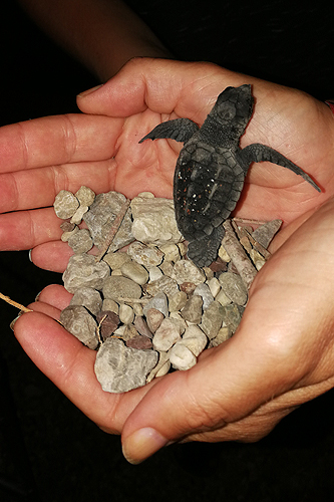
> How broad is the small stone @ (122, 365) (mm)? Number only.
21
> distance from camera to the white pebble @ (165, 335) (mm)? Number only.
181
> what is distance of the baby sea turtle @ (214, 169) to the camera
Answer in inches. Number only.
7.6
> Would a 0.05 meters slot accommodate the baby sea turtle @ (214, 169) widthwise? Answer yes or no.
no
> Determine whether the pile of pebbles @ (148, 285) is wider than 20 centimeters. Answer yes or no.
no
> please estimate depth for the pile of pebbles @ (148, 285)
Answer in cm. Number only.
19.9
